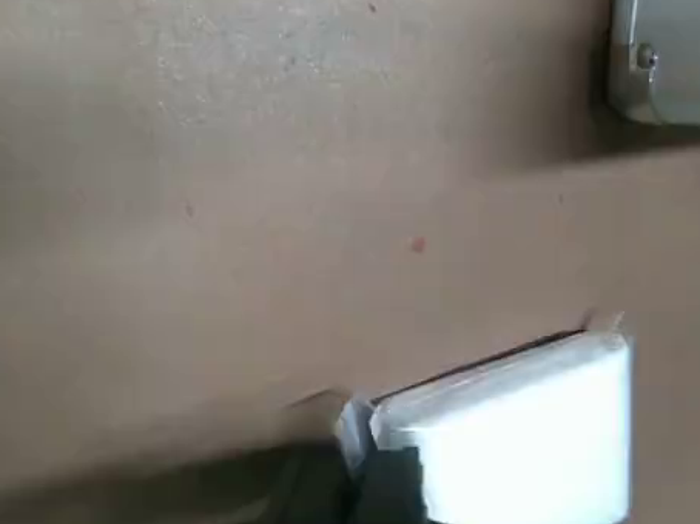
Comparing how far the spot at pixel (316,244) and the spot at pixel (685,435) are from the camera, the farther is the spot at pixel (685,435).
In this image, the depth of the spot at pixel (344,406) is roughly 17 centimetres.
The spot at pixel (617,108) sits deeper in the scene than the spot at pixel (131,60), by 6 centimetres.
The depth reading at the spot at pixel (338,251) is 16 centimetres.
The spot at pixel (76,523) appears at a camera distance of 15 centimetres.
